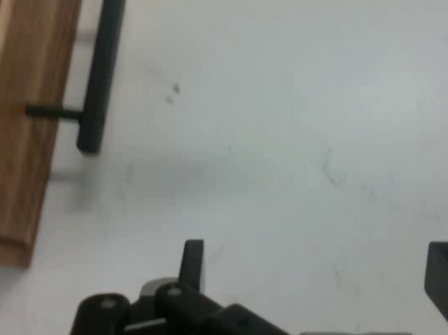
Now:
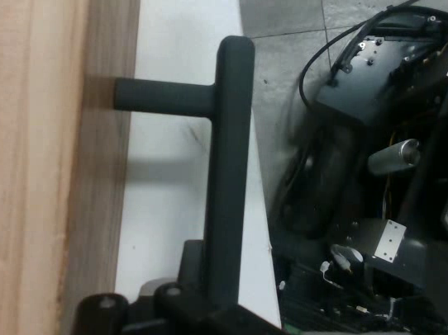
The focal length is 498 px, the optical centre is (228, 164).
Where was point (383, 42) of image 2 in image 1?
out of view
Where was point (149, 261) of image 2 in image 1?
[435, 119]
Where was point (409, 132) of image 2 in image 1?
out of view
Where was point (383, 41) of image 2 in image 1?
out of view
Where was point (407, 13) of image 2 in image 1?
out of view
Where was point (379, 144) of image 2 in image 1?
out of view
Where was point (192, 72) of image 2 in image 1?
out of view
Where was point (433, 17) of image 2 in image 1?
out of view
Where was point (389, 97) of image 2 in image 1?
out of view
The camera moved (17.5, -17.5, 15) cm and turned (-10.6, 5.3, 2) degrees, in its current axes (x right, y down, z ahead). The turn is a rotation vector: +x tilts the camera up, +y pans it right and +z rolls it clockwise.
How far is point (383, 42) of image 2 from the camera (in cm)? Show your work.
Match in image 1: out of view, so can't triangulate
Depth ~ 74.2 cm
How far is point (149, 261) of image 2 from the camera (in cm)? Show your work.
Match in image 1: (435, 119)
Lens distortion: small
Without the rotation = (435, 119) rotated by (10.6, -5.3, -2) degrees = (386, 20)
Shift in y = 20 - 261 = -241 px
Pixels from centre = 20 - 164 = -144 px
Depth = (focal length * move down - pixels from centre * move ahead) / shift = (498 * (-17.5) - (-144) * 15) / (-241) = (-8715 - (-2160)) / (-241) = -6555 / (-241) = 27.2 cm
